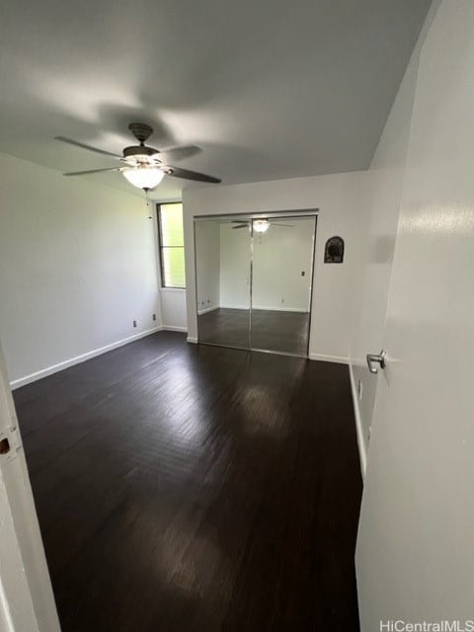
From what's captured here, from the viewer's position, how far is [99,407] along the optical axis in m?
2.59

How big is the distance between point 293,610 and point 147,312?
14.4 ft

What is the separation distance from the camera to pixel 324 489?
1.66 meters

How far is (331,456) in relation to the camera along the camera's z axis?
193 centimetres

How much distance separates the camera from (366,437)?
1838mm

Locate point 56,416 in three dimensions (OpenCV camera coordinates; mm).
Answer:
(-1704, 948, 2439)

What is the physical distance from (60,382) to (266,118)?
345cm

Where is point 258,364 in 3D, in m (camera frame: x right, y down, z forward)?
(0.30, 0.68, 3.59)

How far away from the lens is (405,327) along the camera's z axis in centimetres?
80

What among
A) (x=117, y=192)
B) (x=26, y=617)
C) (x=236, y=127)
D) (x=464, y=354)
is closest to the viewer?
(x=464, y=354)

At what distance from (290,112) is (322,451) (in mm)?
2531

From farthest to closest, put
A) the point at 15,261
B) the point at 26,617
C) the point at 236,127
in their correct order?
the point at 15,261 → the point at 236,127 → the point at 26,617

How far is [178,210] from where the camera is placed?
4652 mm

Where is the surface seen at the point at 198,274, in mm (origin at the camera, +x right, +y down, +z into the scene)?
(-650, -718, 4410)

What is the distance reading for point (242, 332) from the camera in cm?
475

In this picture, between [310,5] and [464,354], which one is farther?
[310,5]

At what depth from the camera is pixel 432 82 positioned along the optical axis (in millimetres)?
710

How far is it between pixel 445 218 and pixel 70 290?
393 centimetres

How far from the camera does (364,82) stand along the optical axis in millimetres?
1545

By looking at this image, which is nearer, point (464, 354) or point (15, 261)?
point (464, 354)

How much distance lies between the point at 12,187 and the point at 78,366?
86.9 inches

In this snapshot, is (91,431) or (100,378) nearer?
(91,431)

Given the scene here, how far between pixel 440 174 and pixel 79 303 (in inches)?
157
